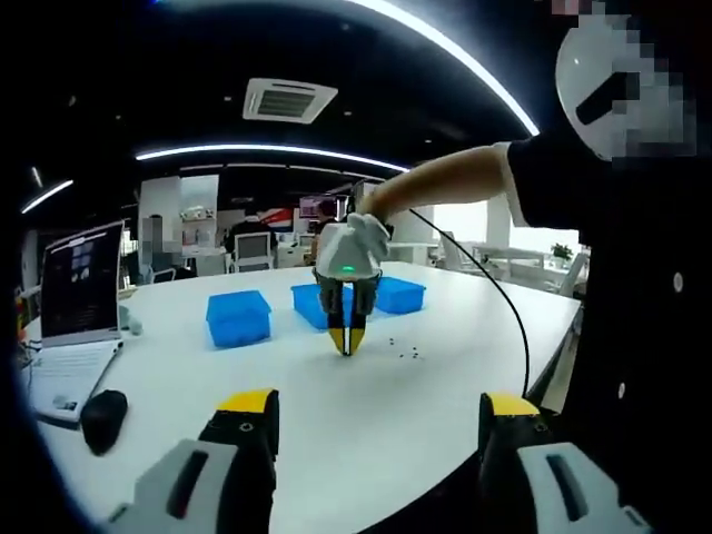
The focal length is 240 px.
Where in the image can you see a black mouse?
(102,416)

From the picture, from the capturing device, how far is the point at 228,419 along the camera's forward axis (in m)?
0.068

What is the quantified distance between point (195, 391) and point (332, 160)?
196.70 inches

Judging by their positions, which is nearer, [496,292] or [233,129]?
[496,292]

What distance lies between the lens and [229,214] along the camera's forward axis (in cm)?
425.6

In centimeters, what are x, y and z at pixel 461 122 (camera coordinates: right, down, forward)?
(122.2, -228.2, 249.9)

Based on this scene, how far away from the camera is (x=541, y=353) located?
0.329 meters

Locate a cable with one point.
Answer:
(518,319)

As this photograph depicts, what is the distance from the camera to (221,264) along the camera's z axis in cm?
266.5

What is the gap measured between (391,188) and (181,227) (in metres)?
4.128

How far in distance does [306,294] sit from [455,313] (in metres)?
0.367

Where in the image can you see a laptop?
(78, 284)

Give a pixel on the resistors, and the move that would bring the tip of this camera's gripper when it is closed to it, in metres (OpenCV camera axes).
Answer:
[402,355], offset (0.047, 0.053, 0.224)

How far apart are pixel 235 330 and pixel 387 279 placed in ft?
1.489

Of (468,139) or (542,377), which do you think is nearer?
(542,377)

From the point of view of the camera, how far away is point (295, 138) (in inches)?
119.23

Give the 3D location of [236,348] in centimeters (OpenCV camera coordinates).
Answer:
(-22.5, 10.1, 33.1)

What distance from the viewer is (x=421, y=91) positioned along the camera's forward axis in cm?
188.2

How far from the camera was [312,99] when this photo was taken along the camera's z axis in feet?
5.990

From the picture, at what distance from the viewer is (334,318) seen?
1.078ft

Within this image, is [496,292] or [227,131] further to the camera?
[227,131]
